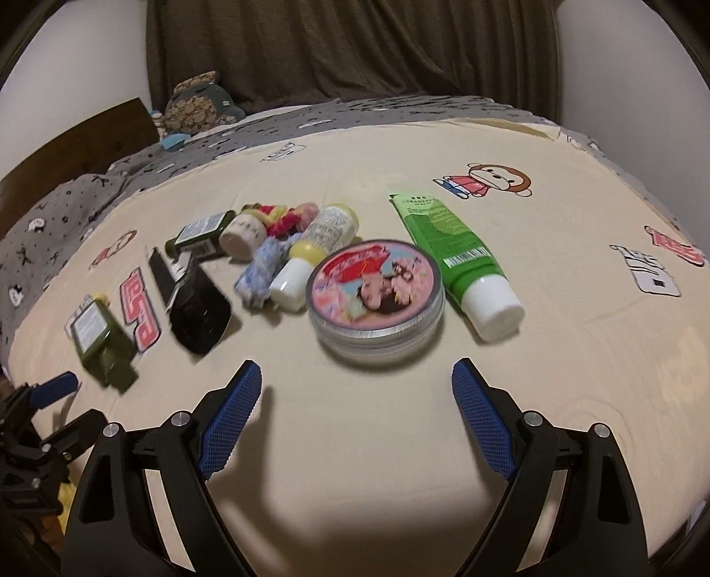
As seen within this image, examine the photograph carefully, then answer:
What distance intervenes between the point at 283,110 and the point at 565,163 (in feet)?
4.425

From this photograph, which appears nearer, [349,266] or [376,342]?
[376,342]

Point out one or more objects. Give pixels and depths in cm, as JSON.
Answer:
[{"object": "white-yellow bottle", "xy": [315, 249], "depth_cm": 16.6}, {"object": "round pink-lidded tin", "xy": [375, 293], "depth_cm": 12.3}, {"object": "green tube", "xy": [457, 258], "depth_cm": 15.2}, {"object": "white roll", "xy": [242, 235], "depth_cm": 19.5}, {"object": "black box", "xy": [195, 306], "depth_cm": 14.4}, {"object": "grey blanket", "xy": [133, 178], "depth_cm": 77.9}]

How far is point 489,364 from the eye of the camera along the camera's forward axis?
118mm

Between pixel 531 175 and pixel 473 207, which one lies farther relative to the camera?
pixel 531 175

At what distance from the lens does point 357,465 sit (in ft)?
0.318

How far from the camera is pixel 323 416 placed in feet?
0.377

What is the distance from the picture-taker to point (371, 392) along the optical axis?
4.75 inches

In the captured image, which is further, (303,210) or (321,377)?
(303,210)

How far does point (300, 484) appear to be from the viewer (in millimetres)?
93

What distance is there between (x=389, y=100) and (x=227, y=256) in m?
1.056

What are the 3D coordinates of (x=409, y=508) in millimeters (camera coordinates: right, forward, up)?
(22, 81, -84)

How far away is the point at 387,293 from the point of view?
0.401ft

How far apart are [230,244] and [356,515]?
200 mm

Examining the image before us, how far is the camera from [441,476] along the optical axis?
0.087 metres

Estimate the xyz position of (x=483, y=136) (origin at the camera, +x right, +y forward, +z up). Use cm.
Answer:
(22.0, 37.0, 26.3)

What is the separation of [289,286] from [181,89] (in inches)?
75.24

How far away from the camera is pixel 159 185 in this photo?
528 mm
